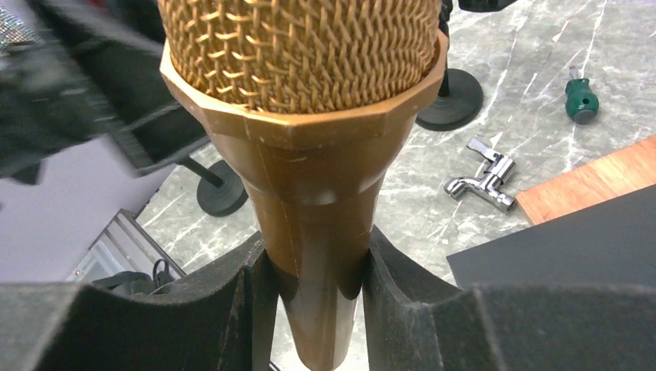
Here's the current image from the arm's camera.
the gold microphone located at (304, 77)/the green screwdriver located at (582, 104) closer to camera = gold microphone
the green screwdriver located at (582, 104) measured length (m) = 0.060
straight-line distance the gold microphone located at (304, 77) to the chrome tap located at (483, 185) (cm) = 42.0
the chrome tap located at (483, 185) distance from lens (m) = 0.424
